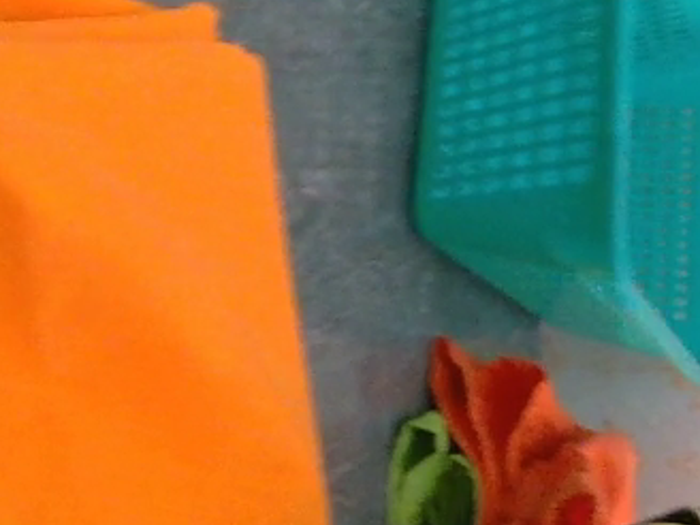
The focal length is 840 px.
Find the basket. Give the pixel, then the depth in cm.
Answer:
[575, 109], 37.2 cm

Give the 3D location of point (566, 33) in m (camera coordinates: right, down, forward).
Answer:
(0.093, -0.101, 0.384)

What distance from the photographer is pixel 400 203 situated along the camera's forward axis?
0.420 meters

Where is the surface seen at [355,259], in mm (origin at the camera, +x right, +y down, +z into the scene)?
(1, -1, 378)

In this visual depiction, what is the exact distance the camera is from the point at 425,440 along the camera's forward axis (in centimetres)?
42.6

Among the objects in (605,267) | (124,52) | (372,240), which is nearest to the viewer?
(124,52)

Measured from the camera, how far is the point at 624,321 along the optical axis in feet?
1.432

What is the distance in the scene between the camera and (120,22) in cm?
22.1

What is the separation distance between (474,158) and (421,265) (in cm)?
6.8

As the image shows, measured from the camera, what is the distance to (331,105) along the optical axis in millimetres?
359

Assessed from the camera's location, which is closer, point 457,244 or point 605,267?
point 605,267

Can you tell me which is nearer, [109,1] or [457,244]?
[109,1]

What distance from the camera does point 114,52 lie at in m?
0.207

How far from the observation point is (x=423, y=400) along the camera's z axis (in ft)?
1.473

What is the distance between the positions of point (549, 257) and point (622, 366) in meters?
0.356

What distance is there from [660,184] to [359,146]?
0.366 m

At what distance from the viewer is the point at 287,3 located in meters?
0.326

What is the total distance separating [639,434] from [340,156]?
1.412 ft
